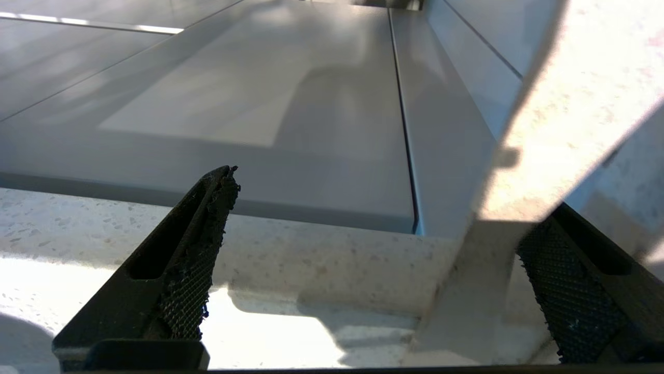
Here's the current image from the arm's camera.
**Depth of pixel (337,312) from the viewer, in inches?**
Pixel (337,312) sits 5.0 inches from the camera.

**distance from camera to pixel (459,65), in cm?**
From the lens, pixel (459,65) is about 38.7 centimetres away.

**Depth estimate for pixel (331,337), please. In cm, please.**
Looking through the camera, pixel (331,337) is about 13.9 centimetres away.

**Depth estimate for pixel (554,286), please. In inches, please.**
Pixel (554,286) is at a depth of 3.4 inches.

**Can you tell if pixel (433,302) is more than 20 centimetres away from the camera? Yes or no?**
no

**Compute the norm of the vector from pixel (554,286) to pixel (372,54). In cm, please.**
Going straight from pixel (554,286) to pixel (372,54) covers 40.5 centimetres.

